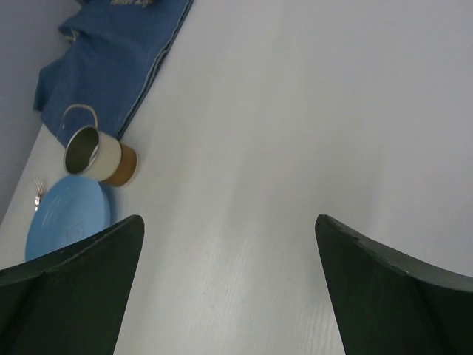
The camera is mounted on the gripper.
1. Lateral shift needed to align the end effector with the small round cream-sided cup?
left: 7.5 in
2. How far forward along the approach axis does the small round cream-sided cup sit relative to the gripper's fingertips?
about 8.0 in
